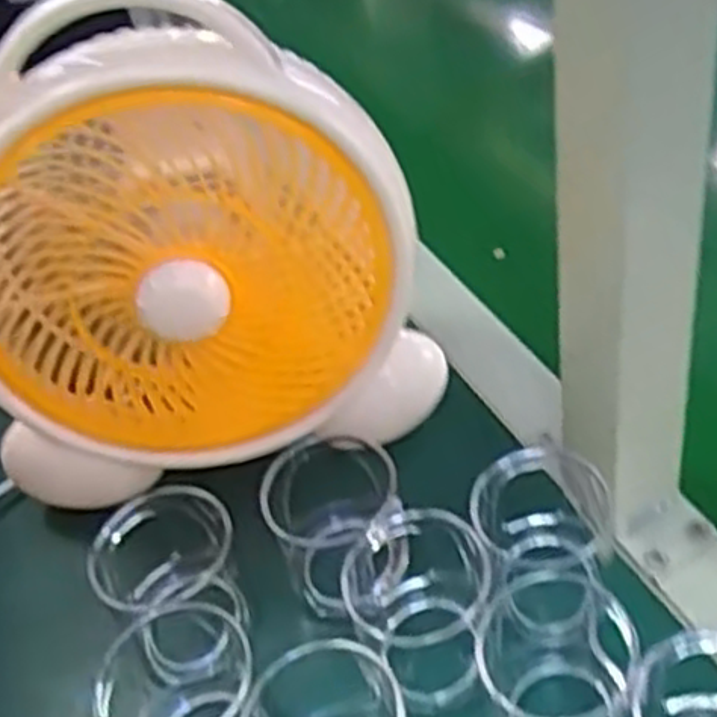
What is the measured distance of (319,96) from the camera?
43.8cm

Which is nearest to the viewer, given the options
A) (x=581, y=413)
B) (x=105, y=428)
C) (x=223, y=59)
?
(x=223, y=59)

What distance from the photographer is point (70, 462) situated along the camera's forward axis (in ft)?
1.708

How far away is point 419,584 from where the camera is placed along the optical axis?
1.561ft

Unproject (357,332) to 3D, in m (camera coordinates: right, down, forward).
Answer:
(0.000, -0.014, 0.486)

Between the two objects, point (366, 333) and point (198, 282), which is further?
point (366, 333)

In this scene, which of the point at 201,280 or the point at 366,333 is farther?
the point at 366,333

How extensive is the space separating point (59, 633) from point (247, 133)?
0.836 feet

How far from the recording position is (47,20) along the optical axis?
0.396 meters

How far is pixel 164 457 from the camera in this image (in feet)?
1.706

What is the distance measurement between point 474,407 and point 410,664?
0.139m

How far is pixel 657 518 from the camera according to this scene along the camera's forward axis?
483 mm

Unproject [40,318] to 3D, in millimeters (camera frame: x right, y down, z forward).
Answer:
(-170, -24, 557)

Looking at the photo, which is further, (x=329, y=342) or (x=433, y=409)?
(x=433, y=409)

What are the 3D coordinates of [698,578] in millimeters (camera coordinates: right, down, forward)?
(154, 98, 461)

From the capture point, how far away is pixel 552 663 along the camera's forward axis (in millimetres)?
439

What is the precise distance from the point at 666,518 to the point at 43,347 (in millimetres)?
339

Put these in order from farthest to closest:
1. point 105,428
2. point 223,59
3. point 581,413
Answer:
point 105,428 → point 581,413 → point 223,59

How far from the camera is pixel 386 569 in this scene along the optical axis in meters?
0.479

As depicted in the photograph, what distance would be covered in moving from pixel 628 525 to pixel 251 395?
19.1cm

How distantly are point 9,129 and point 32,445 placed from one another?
0.563 feet

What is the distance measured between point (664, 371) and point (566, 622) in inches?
4.56

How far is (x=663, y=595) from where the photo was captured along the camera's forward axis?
463 mm
